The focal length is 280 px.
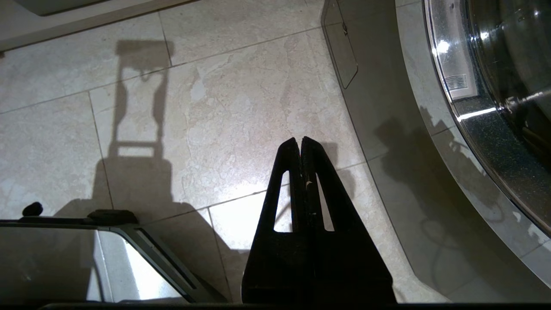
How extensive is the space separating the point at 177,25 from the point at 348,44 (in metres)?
0.396

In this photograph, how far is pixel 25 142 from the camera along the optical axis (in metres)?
0.607

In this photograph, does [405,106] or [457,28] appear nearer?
[457,28]

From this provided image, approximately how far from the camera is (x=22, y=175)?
0.600 metres

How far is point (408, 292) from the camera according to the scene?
57.2 cm

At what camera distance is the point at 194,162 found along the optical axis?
602 mm

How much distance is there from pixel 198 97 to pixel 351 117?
0.335 meters

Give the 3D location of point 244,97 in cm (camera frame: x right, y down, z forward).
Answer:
(-7.3, -12.7, 61.8)

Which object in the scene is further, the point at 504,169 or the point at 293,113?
the point at 293,113

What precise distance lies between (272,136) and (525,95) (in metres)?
0.429

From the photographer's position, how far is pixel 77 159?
60.3 centimetres

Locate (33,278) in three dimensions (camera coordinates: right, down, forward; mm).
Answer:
(-315, 160, 358)

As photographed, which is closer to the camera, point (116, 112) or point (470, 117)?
point (470, 117)

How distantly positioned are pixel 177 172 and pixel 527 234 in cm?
56.3

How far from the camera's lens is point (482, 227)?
0.285 m

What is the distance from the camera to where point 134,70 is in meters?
0.624

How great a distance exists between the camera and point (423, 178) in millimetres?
373

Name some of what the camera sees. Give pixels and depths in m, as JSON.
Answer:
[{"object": "washer door", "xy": [495, 108], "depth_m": 0.252}]
